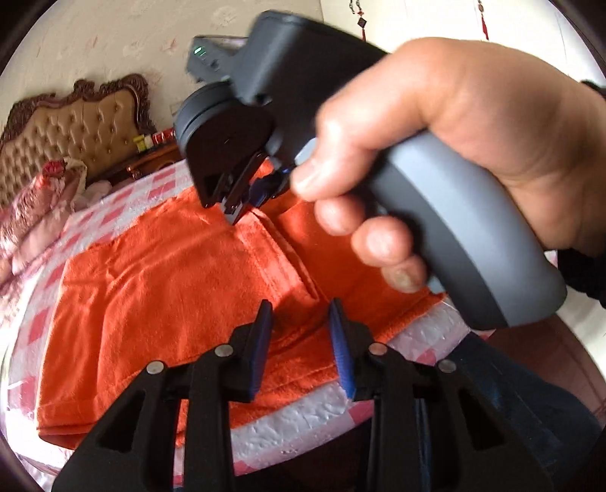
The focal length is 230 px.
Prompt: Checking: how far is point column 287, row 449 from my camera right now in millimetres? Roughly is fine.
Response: 80

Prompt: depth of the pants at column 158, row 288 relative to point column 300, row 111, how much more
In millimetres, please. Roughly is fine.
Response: 75

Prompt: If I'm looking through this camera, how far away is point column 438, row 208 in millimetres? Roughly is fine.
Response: 63

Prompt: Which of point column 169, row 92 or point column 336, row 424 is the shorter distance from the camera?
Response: point column 336, row 424

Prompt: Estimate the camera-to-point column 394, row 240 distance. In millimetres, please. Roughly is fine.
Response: 75

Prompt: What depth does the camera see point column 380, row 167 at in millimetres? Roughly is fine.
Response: 73

